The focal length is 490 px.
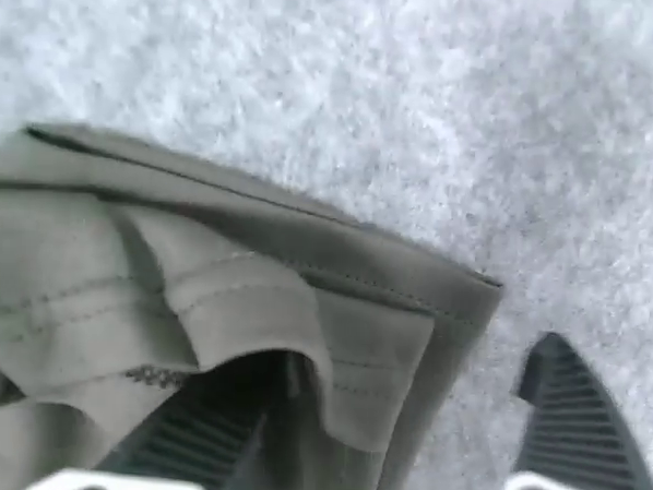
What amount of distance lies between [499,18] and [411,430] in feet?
0.377

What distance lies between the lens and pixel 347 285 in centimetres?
13.5

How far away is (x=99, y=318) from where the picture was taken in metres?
0.114

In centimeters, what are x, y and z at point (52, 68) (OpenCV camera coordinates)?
(-5.1, -3.3, 9.5)

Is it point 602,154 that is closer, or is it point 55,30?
point 55,30

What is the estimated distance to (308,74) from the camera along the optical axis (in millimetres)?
103

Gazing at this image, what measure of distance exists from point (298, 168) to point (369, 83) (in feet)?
0.077

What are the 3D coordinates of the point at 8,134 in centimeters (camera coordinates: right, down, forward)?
(-6.1, -2.1, 9.7)

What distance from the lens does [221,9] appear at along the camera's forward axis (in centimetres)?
9.7

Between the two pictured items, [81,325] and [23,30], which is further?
[81,325]

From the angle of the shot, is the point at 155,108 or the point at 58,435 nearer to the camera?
the point at 155,108

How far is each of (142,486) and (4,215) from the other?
65 millimetres

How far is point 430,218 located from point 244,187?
0.146ft

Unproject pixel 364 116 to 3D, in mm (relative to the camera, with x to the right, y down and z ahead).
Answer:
(8, -28, 107)

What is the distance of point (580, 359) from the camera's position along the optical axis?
126 mm

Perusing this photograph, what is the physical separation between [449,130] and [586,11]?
40 millimetres

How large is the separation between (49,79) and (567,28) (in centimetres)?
10.8

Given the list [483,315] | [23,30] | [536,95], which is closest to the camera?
[23,30]

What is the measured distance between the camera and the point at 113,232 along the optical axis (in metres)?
0.114

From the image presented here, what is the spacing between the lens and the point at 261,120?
104mm

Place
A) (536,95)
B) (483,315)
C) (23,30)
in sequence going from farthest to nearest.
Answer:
(483,315), (536,95), (23,30)

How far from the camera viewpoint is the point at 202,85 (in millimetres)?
100

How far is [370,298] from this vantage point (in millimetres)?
138
